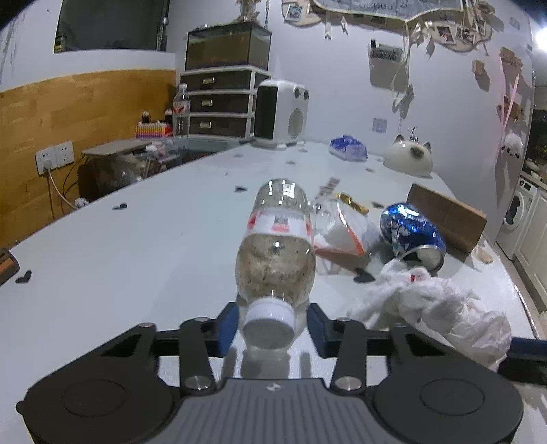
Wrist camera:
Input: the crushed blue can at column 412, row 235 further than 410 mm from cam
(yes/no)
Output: no
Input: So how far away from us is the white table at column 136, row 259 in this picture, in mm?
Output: around 252 mm
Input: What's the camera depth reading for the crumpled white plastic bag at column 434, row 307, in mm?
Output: around 159 mm
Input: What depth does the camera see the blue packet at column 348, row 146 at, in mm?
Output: around 727 mm
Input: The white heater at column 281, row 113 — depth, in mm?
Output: around 711 mm
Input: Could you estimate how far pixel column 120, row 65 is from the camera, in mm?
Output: around 737 mm
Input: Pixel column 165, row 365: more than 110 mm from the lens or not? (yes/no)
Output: yes
